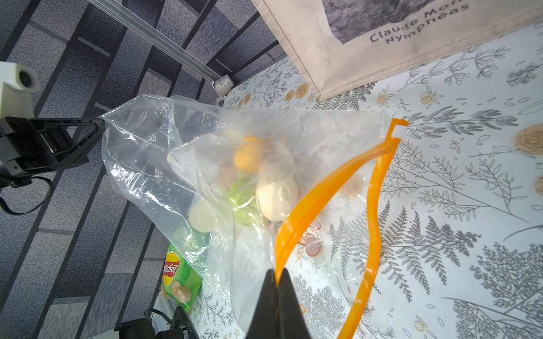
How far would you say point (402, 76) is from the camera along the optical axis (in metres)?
0.276

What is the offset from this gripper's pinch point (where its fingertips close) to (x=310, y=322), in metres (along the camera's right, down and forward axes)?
(0.051, 0.147, 0.170)

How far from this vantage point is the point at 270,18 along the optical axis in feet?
0.910

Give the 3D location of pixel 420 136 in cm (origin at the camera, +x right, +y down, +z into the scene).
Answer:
(18.4, -4.1, 23.8)

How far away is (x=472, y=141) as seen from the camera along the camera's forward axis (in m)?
0.201

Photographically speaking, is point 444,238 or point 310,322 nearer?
point 444,238

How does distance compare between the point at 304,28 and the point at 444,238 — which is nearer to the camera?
the point at 444,238

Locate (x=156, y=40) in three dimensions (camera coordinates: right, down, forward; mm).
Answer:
(-408, -422, 658)

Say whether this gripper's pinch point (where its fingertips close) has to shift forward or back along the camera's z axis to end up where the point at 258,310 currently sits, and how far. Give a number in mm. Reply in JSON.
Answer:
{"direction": "back", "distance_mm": 27}

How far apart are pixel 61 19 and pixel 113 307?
816mm

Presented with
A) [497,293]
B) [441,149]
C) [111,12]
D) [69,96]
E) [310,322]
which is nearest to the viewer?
[497,293]

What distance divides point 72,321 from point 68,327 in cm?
1.6

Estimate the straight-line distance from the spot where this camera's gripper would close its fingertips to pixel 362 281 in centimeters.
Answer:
18.8

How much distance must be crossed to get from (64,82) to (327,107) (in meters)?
0.723

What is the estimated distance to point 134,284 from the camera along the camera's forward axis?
65.3 cm

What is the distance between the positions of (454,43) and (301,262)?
0.348m

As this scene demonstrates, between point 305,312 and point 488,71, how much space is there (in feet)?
1.174

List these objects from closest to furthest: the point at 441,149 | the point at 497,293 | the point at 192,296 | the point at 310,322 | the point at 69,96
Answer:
the point at 497,293, the point at 441,149, the point at 310,322, the point at 192,296, the point at 69,96

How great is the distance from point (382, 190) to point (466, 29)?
0.205 metres

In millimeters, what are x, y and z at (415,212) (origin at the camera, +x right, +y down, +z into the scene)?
(163, 44, 218)

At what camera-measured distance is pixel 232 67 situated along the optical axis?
0.723 metres

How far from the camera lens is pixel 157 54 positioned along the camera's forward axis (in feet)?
2.216

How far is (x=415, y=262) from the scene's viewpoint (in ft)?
0.674

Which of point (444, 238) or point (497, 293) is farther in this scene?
point (444, 238)

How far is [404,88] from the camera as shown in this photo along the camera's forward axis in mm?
269

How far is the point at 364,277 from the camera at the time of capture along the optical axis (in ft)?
0.756

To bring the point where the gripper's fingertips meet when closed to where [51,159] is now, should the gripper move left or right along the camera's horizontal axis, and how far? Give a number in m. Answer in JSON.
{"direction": "left", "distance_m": 0.317}
